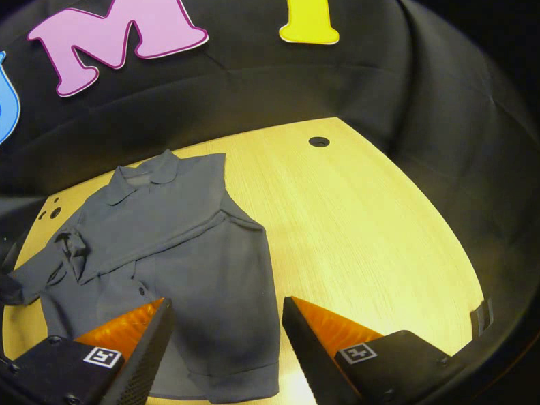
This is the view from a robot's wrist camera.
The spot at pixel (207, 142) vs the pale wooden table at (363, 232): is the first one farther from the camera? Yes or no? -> Yes.
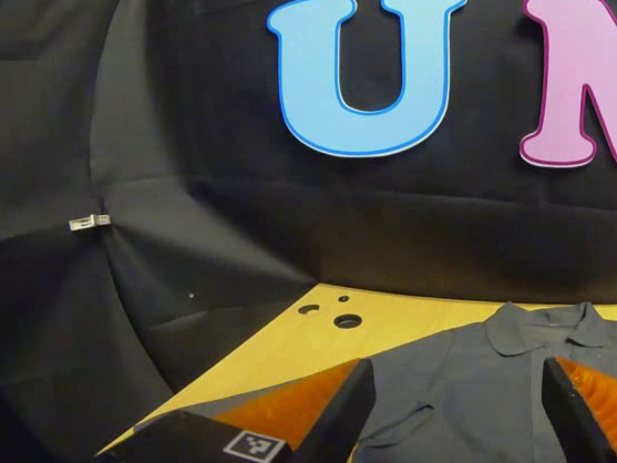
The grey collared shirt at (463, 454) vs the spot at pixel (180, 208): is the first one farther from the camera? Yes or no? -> No.
